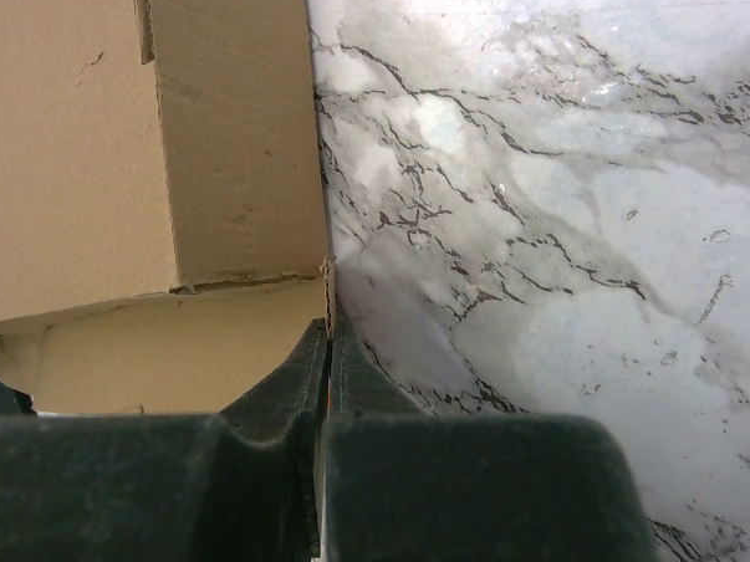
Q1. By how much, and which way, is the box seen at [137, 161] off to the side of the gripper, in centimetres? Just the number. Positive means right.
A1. -5.4

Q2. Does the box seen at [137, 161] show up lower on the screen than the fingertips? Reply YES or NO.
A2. NO.

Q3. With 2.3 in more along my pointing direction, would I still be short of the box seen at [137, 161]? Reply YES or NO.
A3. NO.

